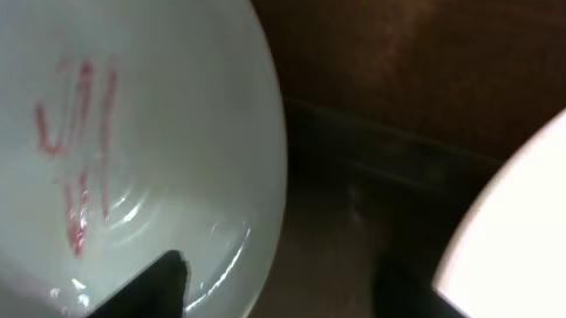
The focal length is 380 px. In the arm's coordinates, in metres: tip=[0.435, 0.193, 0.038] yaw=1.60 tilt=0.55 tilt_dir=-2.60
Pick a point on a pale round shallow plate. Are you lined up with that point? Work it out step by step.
Pale round shallow plate: pixel (96, 136)
Spot straight below the gripper: (311, 234)
Gap right in the image ≈ -0.075 m
Gap up in the image ≈ 0.034 m
Image right, in the arm's axes = (cos(yaw), sin(yaw)) = (cos(1.60), sin(1.60)) = (-0.029, 1.000)
Image up, in the arm's axes = (-sin(yaw), cos(yaw)) = (-1.000, -0.029)
Move = gap right × image right + gap up × image up = -0.075 × (-0.029, 1.000) + 0.034 × (-1.000, -0.029) = (-0.032, -0.076) m
Target = tip + move = (0.435, 0.193) + (-0.032, -0.076) = (0.403, 0.117) m
Distance to move = √((-0.032)² + (-0.076)²) = 0.082 m
Lined up (within 0.02 m)? 0.082 ≥ 0.02, so no
